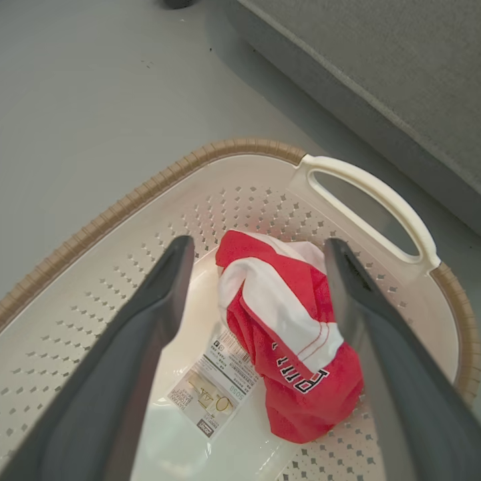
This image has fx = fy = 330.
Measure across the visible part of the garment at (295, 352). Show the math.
Physical size ~ 18.0 cm
Edges: (256, 233), (323, 435)
Apparent size = sqrt((323 - 256)**2 + (435 - 233)**2) = 213 px
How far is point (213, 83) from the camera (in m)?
0.448
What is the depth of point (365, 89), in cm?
30.4
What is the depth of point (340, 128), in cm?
43.2
